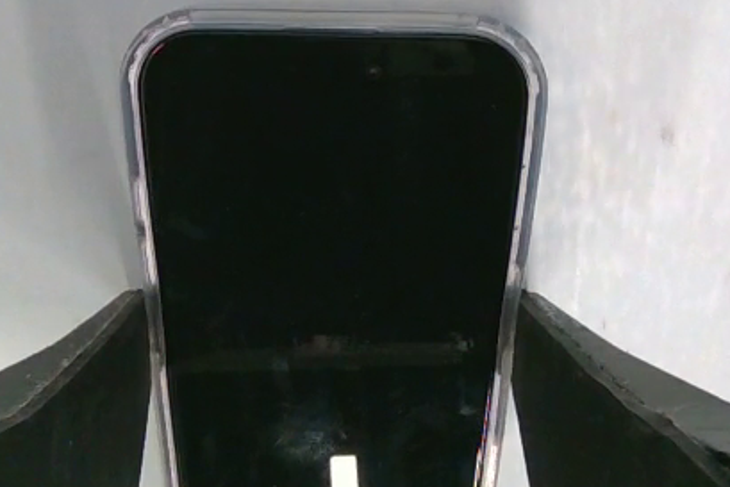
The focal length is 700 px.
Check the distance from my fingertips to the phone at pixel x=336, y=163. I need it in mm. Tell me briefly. It measures 35 millimeters.
